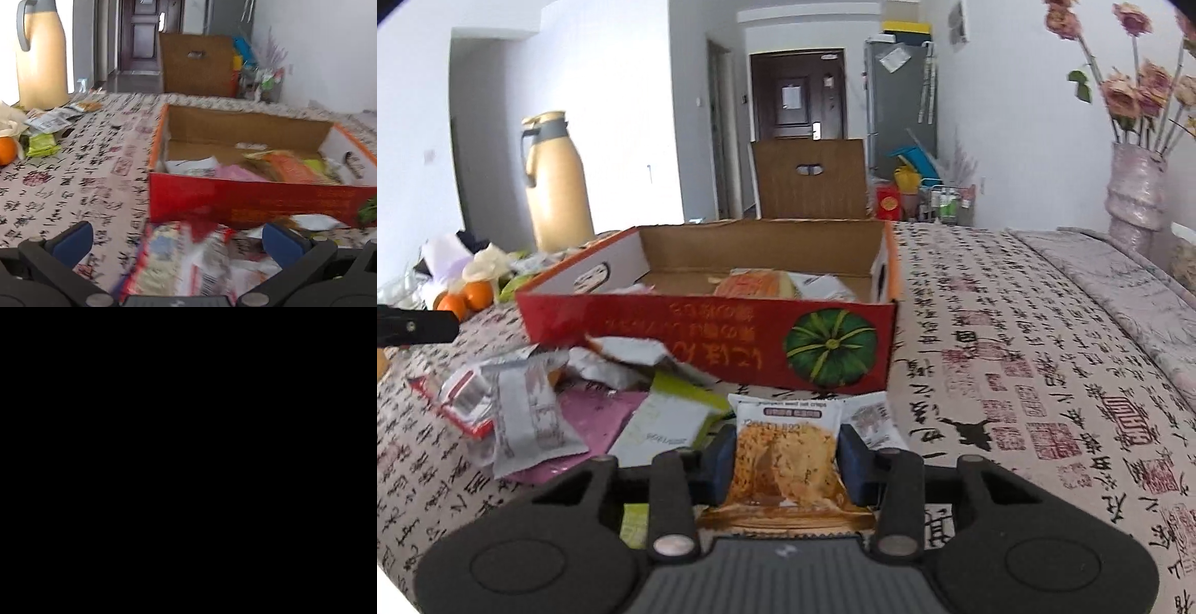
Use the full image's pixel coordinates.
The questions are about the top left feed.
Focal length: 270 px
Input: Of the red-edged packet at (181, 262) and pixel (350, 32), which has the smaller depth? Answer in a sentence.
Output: For the red-edged packet at (181, 262) versus pixel (350, 32), closer to the camera is the red-edged packet at (181, 262).
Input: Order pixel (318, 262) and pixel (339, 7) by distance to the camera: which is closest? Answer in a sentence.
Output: From the camera's viewpoint, the closer of pixel (318, 262) and pixel (339, 7) is pixel (318, 262).
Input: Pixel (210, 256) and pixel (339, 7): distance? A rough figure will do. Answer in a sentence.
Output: The actual distance between pixel (210, 256) and pixel (339, 7) is close to 166 cm.
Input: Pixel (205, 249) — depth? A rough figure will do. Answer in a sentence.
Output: In this image, the depth of pixel (205, 249) is roughly 20 cm.
